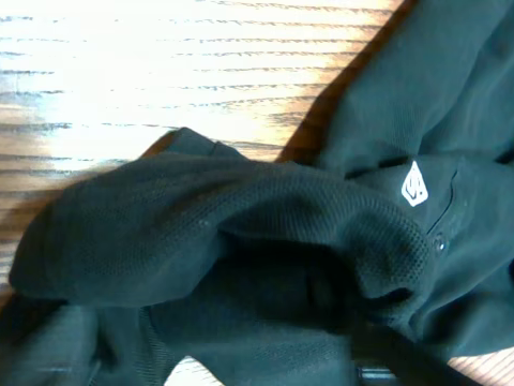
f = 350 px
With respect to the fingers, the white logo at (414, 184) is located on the right.
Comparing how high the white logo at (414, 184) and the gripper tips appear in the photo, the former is higher.
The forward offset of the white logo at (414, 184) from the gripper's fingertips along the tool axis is 9 cm.
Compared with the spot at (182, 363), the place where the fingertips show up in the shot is higher.
